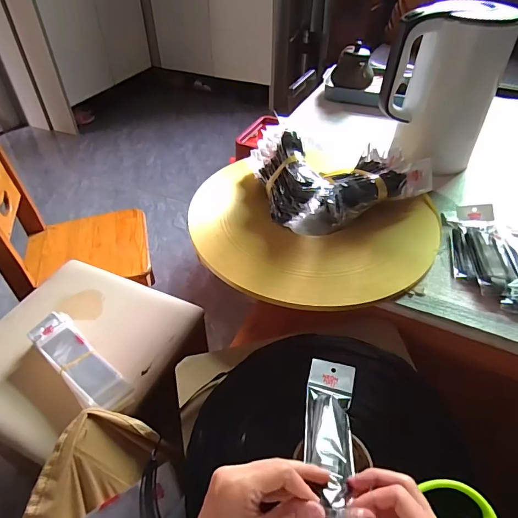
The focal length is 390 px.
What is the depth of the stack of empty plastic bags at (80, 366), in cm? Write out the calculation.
Endpoints: (39, 322), (115, 406)
Actual size ≈ 17.4 cm
Size in the image = √((115 − 39)² + (406 − 322)²) = 113 px
Distance = focal length × actual size ÷ size in the image = 390 × 17.4 ÷ 113 = 60.1 cm
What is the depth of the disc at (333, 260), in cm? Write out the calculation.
Endpoints: (186, 216), (431, 267)
Actual size ≈ 39.4 cm
Size in the image = √((431 − 186)² + (267 − 216)²) = 250 px
Distance = focal length × actual size ÷ size in the image = 390 × 39.4 ÷ 250 = 61.5 cm
